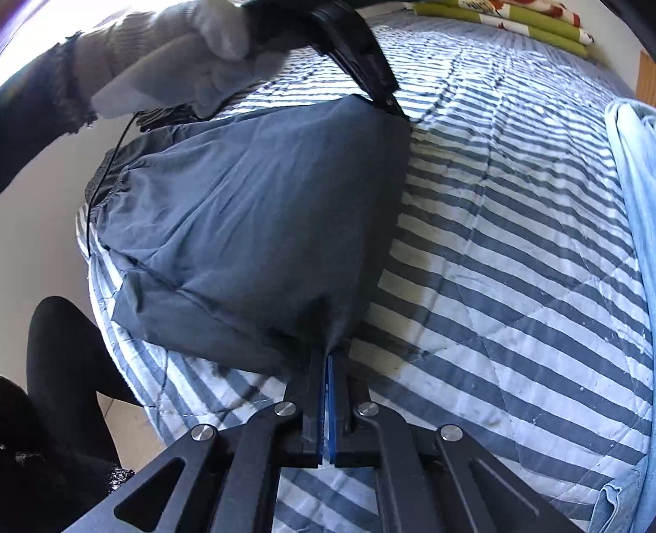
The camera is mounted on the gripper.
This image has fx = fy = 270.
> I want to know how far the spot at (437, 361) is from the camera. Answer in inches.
4.7 inches
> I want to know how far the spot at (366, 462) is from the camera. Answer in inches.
2.4 inches
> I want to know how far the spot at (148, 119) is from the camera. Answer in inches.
15.8 inches
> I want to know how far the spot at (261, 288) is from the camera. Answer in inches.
5.5 inches
